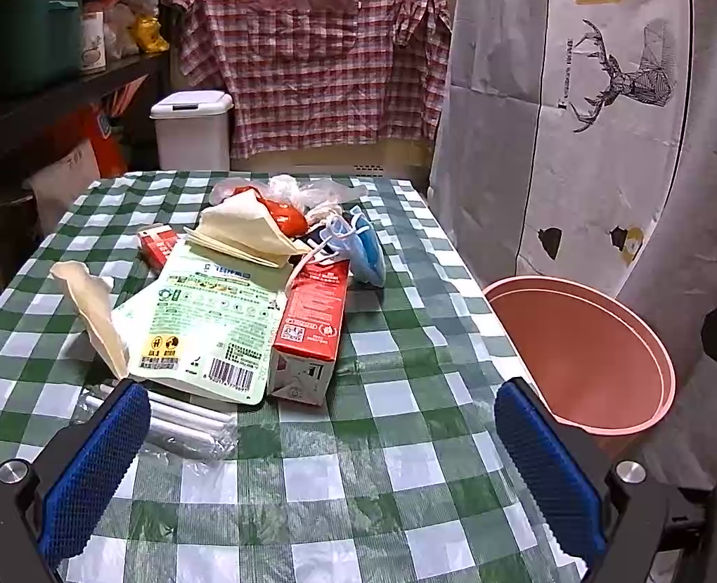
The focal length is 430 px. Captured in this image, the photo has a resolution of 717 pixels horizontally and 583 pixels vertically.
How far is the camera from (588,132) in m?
0.589

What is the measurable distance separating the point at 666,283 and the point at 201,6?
1.233 metres

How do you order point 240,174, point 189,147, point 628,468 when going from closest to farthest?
point 628,468, point 240,174, point 189,147

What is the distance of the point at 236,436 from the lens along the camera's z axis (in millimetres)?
254

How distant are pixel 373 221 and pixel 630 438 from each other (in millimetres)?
375

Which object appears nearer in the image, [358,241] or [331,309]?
[331,309]

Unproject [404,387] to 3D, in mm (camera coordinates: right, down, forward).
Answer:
(33, 69, 305)

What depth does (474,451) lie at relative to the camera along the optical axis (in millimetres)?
262

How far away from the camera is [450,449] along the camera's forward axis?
0.862ft

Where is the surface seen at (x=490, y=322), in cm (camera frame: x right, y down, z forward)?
(12.0, 2.9, 38.1)

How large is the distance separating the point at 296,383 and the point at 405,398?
0.079 metres

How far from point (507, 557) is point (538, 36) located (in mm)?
807

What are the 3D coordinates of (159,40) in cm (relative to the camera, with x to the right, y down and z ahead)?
(-53.9, -68.4, 94.9)

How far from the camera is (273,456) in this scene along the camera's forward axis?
246 mm

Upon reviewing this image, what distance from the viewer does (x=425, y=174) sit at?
144.1 centimetres

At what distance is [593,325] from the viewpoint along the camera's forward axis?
19.91 inches

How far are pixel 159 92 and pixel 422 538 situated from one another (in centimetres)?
125.3

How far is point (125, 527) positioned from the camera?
0.186m

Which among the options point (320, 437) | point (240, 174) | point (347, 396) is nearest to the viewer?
point (320, 437)

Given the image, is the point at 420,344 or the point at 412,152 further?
the point at 412,152

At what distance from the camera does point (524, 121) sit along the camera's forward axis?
2.482 ft

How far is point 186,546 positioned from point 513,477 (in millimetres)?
195

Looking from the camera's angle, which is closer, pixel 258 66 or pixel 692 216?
pixel 692 216
